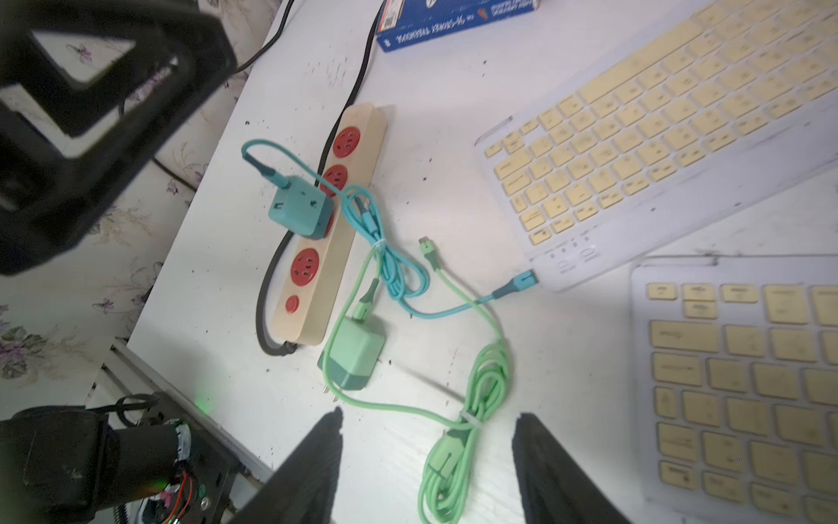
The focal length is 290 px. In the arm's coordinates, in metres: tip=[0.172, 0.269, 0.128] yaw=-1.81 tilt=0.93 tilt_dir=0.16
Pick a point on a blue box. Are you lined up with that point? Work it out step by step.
Blue box: pixel (414, 20)
Spot straight below the gripper: (509, 405)
Error right in the image: about -0.068 m
Error up in the image: about 0.387 m
Image right, in the arm's axes = (cos(yaw), sin(yaw)) = (cos(-1.81), sin(-1.81)) = (-0.237, -0.972)
Image up, in the arm's axes = (-sin(yaw), cos(yaw)) = (0.972, -0.237)
Move = error right * image right + error up * image up = -0.068 * (-0.237, -0.972) + 0.387 * (0.972, -0.237) = (0.392, -0.026) m
Target = tip + move = (0.172, 0.269) + (0.392, -0.026) = (0.564, 0.243) m
Distance to move = sqrt(0.392^2 + (-0.026)^2) = 0.393 m
Lined up (within 0.02 m)? 0.393 >= 0.02, so no
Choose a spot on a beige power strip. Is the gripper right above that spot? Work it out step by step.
Beige power strip: pixel (310, 291)
Spot straight below the gripper: (509, 405)
Error right in the image: about -0.171 m
Error up in the image: about 0.087 m
Image right, in the arm's axes = (cos(yaw), sin(yaw)) = (cos(-1.81), sin(-1.81)) = (-0.237, -0.972)
Image up, in the arm's axes = (-sin(yaw), cos(yaw)) = (0.972, -0.237)
Move = error right * image right + error up * image up = -0.171 * (-0.237, -0.972) + 0.087 * (0.972, -0.237) = (0.125, 0.146) m
Target = tip + move = (0.172, 0.269) + (0.125, 0.146) = (0.297, 0.415) m
Distance to move = sqrt(0.125^2 + 0.146^2) = 0.192 m
Lined up (within 0.02 m)? 0.192 >= 0.02, so no
